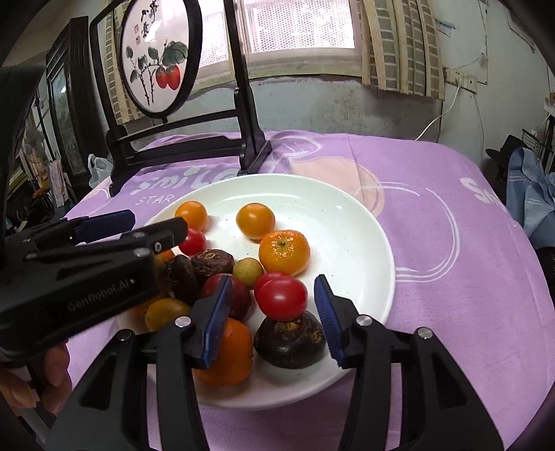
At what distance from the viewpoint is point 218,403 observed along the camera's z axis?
8.5 cm

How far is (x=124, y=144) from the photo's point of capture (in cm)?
39.2

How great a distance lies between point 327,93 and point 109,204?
2.826ft

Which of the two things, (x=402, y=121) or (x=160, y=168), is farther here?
(x=402, y=121)

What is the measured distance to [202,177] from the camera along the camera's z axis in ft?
1.123

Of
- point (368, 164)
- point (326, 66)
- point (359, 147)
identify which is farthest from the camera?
point (326, 66)

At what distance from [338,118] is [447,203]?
751 millimetres

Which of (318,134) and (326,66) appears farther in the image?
(326,66)

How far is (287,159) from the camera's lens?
34.8cm

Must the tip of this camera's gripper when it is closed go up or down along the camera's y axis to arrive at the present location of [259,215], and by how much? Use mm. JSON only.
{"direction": "up", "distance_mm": 47}

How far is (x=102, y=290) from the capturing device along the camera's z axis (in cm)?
5.6

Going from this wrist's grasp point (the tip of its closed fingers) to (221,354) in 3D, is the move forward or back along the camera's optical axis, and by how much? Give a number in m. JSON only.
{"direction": "back", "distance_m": 0.032}

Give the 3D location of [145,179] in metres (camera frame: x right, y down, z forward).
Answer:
(-0.283, -0.103, 0.398)

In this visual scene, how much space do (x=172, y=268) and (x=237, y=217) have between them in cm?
8.9

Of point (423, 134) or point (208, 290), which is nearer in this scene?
point (208, 290)

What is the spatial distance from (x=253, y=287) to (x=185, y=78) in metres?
0.298

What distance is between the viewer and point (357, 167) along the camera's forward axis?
0.282m

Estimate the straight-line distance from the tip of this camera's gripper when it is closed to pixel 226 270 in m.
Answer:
0.058

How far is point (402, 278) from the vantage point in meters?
0.158

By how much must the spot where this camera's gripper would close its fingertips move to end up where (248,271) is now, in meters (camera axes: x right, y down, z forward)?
(-0.021, -0.002, 0.033)

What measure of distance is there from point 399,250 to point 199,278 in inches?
7.11

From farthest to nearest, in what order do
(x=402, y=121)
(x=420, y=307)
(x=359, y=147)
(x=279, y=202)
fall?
(x=402, y=121), (x=359, y=147), (x=279, y=202), (x=420, y=307)

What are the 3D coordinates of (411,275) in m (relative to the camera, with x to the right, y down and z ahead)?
(0.120, 0.043, 0.157)

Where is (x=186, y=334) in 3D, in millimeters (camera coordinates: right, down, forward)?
(-35, 42, 71)

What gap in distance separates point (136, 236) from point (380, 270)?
165 millimetres

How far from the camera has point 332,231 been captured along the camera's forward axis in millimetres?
209

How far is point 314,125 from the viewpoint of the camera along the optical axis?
0.862 meters
